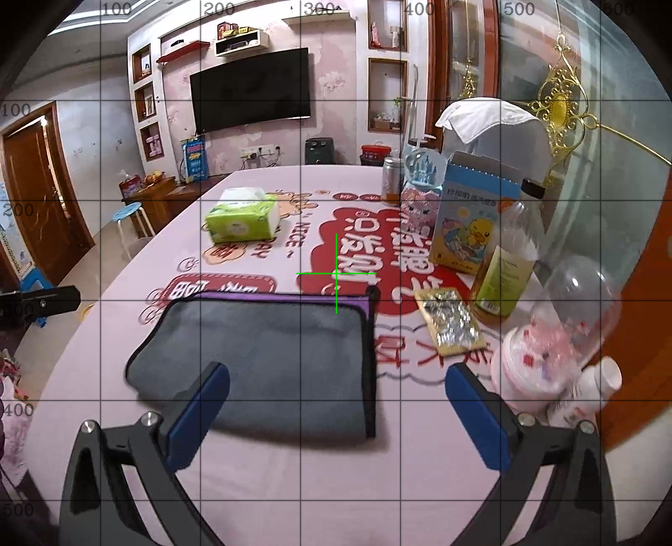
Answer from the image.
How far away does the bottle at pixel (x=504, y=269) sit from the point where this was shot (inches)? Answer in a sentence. That's 10.3 in.
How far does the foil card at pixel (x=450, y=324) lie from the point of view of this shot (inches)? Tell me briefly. About 12.4 in from the camera.
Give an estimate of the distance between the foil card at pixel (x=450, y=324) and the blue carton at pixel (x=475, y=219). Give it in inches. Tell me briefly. Approximately 6.5 in.
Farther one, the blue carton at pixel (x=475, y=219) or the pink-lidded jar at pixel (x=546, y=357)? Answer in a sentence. The blue carton lies farther out.
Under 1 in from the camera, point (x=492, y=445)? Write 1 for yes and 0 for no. 0
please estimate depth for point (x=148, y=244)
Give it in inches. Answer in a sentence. It's roughly 20.2 in from the lens.
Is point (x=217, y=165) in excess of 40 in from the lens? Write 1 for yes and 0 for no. 1
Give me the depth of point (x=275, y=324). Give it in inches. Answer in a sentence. I'd estimate 12.5 in.
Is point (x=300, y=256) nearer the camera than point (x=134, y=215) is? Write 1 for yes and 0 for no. 1
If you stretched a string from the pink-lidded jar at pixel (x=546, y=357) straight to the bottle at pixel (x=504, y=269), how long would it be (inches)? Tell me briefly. Estimated: 4.6 in.
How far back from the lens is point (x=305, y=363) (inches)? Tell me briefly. Looks like 10.7 in.
